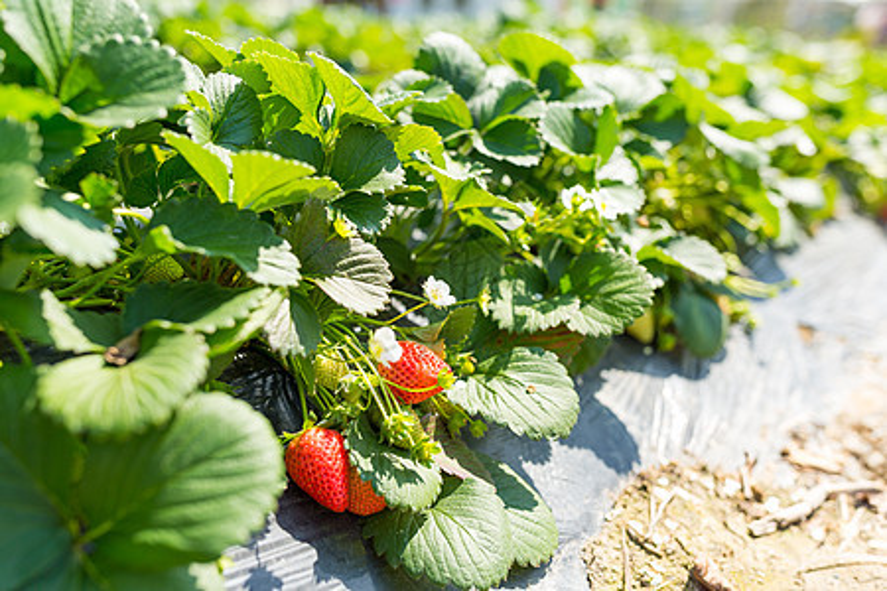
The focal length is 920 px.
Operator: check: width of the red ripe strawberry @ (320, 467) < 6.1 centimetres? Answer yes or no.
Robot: yes
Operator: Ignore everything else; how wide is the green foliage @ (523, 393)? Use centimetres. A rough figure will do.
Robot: 6 centimetres
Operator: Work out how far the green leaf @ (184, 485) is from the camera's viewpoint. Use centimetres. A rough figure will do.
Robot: 32 centimetres
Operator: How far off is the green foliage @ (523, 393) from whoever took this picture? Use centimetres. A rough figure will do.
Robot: 46 centimetres
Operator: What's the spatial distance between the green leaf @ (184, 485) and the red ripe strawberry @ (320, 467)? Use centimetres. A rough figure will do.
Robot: 9 centimetres
